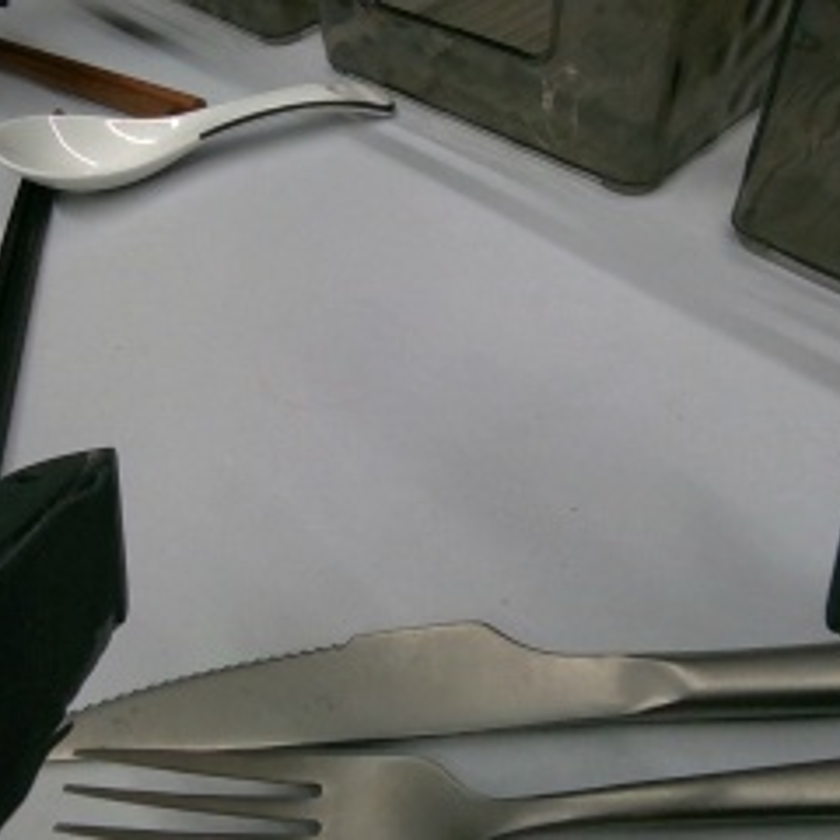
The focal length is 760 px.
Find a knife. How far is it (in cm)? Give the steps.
Position in the image: (442, 677)
Edges: (469, 623), (475, 728)
Apparent span = sqrt((475 - 469)**2 + (728 - 623)**2) = 105 px
Real span ~ 1.9 cm
Depth = focal length * real span / apparent span = 760 * 1.9 / 105 = 13.8 cm
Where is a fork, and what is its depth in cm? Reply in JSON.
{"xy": [365, 796], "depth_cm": 12.7}
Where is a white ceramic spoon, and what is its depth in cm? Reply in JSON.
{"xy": [75, 152], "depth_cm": 25.6}
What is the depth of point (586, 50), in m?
0.207
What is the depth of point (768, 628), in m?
0.138
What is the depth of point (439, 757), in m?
0.131
